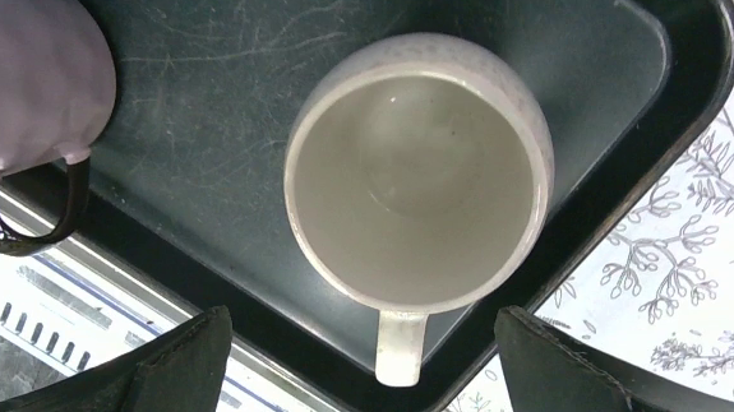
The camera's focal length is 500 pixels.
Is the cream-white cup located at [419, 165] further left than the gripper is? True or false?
False.

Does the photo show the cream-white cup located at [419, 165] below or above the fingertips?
Above.

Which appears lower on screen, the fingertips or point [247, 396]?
Point [247, 396].

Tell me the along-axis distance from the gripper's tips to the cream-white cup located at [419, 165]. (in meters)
0.093 m.

